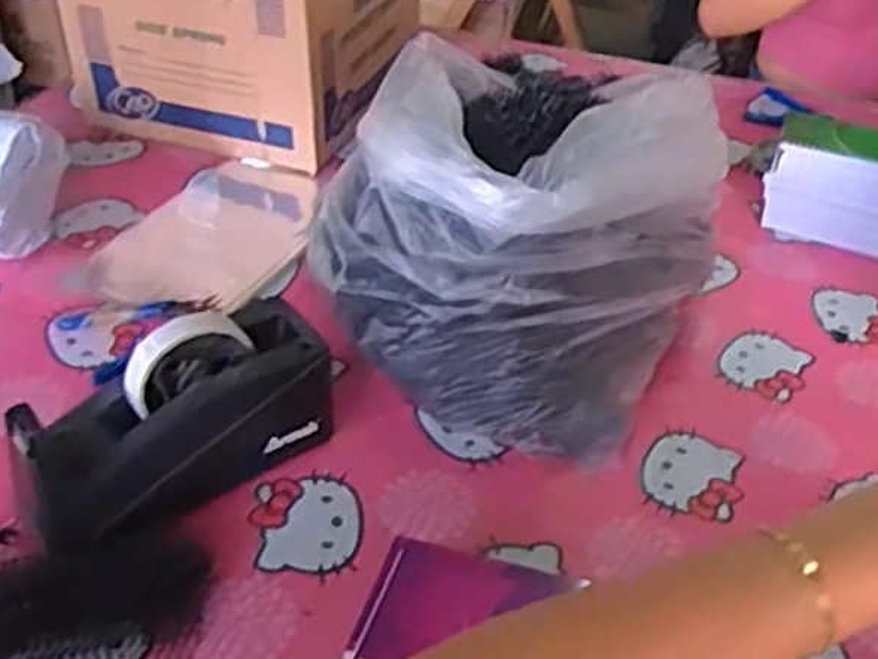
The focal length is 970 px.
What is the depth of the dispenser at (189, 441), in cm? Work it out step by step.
Opposite edges: (21, 514), (327, 346)
True span ≈ 23.2 cm
Span in the image = √((327 - 21)² + (514 - 346)²) = 349 px
Depth = focal length × true span / span in the image = 970 × 23.2 / 349 = 64.5 cm
